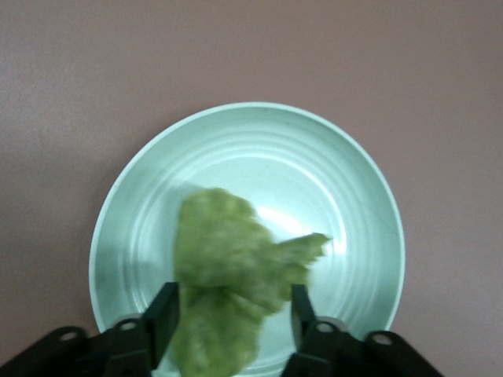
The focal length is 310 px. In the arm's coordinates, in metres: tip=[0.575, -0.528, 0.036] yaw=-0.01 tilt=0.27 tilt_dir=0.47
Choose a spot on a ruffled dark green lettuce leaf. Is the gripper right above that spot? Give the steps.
Ruffled dark green lettuce leaf: pixel (227, 287)
Where the gripper would land: (229, 296)
Offset right in the image ≈ 0.000 m
Offset up in the image ≈ 0.005 m
Image right, in the arm's axes = (cos(yaw), sin(yaw)) = (cos(-0.01), sin(-0.01)) = (1.000, -0.010)
Image up, in the arm's axes = (-sin(yaw), cos(yaw)) = (0.010, 1.000)
Move = offset right × image right + offset up × image up = 0.000 × (1.000, -0.010) + 0.005 × (0.010, 1.000) = (0.000, 0.005) m
New position = tip + move = (0.575, -0.528) + (0.000, 0.005) = (0.575, -0.523) m
Distance to move = √(0.000² + 0.005²) = 0.005 m
Lined up (within 0.02 m)? 0.005 < 0.02, so yes
